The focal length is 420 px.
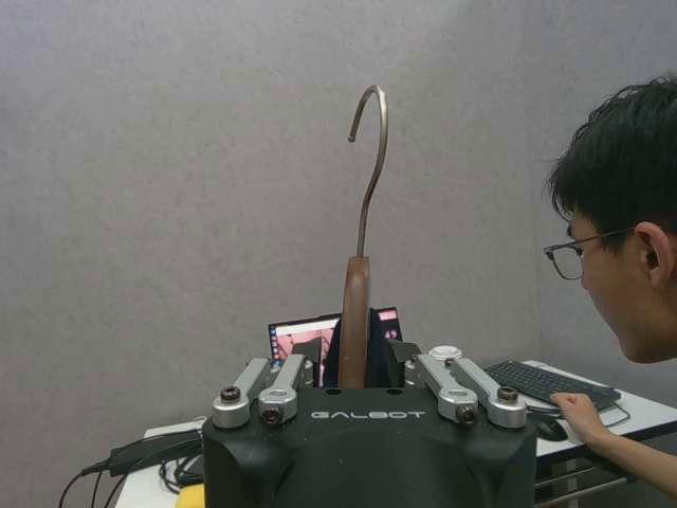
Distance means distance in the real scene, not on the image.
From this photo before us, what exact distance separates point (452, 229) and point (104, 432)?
0.948 meters

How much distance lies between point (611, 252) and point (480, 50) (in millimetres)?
928

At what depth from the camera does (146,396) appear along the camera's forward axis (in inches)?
35.63

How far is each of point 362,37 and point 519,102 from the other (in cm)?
47.6

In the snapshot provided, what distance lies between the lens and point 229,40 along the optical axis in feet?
3.031

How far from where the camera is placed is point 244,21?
93.2cm

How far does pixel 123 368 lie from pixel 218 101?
625 millimetres

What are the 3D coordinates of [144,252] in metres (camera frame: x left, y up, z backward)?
(0.415, 0.010, -0.897)

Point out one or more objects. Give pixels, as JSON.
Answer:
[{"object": "wooden hanger", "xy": [354, 328]}]

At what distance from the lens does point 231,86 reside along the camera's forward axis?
0.928 m

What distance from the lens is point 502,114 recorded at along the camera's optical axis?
112.4cm

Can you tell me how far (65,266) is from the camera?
0.857 meters

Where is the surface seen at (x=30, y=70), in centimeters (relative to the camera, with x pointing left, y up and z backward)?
(61.9, 37.9, -83.2)

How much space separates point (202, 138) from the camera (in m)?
0.917

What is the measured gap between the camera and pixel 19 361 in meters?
0.838
